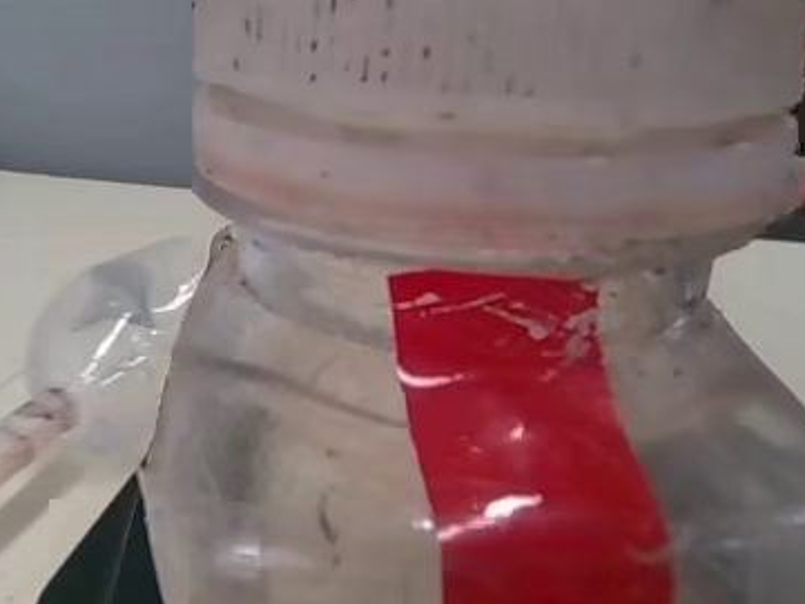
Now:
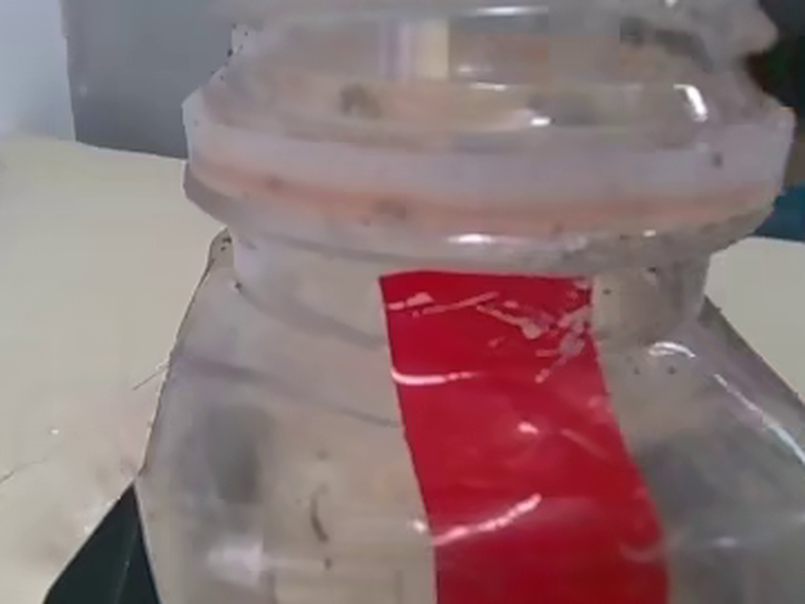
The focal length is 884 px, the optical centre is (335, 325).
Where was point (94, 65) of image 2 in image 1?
out of view
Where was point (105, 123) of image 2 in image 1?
out of view
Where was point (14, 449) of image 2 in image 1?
out of view
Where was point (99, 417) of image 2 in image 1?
out of view
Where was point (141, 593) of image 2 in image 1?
on the gripper
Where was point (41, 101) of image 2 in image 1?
out of view
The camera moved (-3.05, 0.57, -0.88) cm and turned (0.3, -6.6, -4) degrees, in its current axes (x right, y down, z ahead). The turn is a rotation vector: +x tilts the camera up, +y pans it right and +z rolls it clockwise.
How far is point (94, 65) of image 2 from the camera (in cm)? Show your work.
Match in image 1: out of view, so can't triangulate
Estimated depth: about 82.3 cm
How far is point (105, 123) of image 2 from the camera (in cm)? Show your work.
Match in image 1: out of view, so can't triangulate
Estimated depth: about 84.0 cm
